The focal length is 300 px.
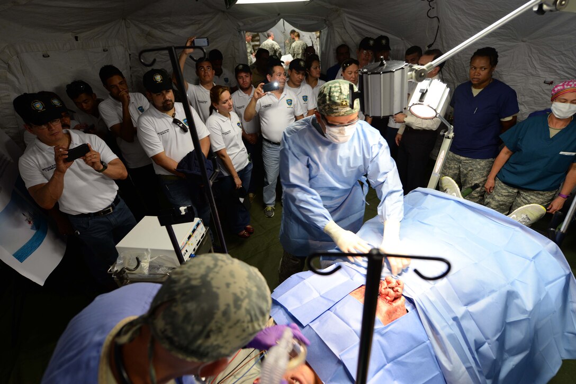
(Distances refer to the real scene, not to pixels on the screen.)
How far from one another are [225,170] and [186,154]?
1.86 ft

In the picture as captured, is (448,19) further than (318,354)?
Yes

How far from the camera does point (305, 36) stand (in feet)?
35.6

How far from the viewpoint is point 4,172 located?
9.10 ft

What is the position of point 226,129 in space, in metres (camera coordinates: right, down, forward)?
(-0.69, -0.70, 3.42)

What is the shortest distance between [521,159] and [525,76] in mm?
1652

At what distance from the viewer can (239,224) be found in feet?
12.4

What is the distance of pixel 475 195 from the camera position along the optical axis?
364 centimetres

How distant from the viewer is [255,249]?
12.0ft

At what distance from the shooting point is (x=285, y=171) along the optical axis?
218 centimetres

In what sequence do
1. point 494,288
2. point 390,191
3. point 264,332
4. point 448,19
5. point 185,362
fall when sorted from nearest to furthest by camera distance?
point 185,362
point 264,332
point 494,288
point 390,191
point 448,19

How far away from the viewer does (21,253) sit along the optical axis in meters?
2.67

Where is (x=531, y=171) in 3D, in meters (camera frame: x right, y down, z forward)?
(2.35, -0.20, 2.94)

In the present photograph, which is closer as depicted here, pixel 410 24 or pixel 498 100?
pixel 498 100

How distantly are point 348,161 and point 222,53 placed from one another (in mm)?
4459

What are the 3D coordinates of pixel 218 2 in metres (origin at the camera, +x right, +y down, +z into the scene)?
(-1.14, -3.12, 5.02)

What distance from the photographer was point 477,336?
5.00 ft

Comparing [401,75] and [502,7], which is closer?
[401,75]

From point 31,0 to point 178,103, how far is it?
2098 mm

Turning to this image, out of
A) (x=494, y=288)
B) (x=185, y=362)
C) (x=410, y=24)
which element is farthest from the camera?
(x=410, y=24)

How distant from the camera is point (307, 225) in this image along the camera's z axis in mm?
2385

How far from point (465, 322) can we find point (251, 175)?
361 cm

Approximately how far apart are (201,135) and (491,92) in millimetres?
3108
